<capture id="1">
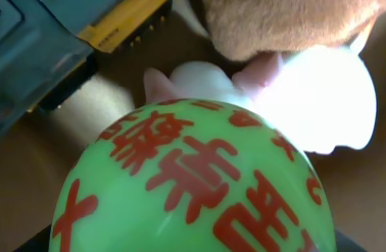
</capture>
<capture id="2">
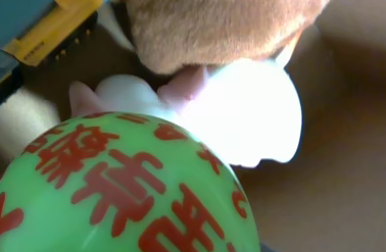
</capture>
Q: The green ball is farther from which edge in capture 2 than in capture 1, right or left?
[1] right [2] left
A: [1] right
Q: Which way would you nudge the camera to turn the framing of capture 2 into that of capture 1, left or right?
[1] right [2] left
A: [2] left
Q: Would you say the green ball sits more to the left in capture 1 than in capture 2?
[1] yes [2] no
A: [2] no
